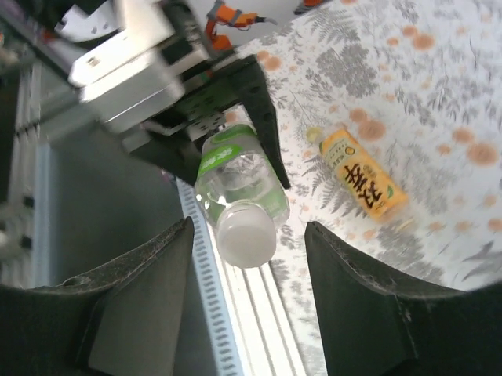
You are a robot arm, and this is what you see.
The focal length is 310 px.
<question>With the camera held level facing south, which way from centre lies the yellow label @ (377, 193), west or east?</question>
<answer>west</answer>
<question>Imagine walking toward the camera from a point far beyond both objects along its line of sight. Which would you reach second, the yellow label @ (377, 193) or the green label @ (218, 156)?</question>
<answer>the green label</answer>
<question>If I poke the right side of the yellow label @ (377, 193), as seen in the image, does it move closer to the green label @ (218, 156)?</question>
<answer>yes</answer>
<question>By the rule that equal-sized things look smaller with distance, which of two equal-sized objects at these positions would seem smallest, the yellow label @ (377, 193) or the green label @ (218, 156)?</question>
<answer>the yellow label</answer>
